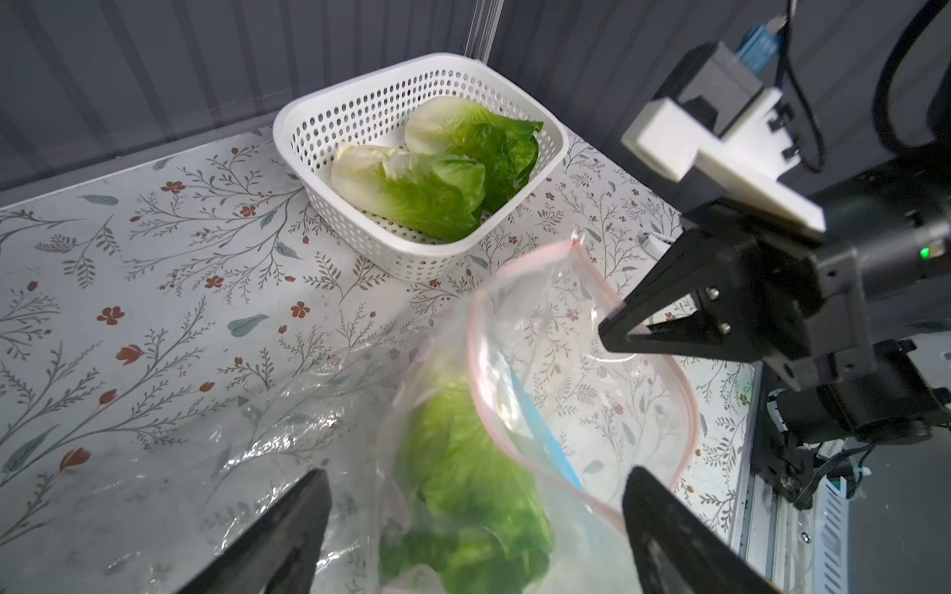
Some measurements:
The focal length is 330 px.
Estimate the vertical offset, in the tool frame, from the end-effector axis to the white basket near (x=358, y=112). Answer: 92mm up
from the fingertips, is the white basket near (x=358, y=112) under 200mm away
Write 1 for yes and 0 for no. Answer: 0
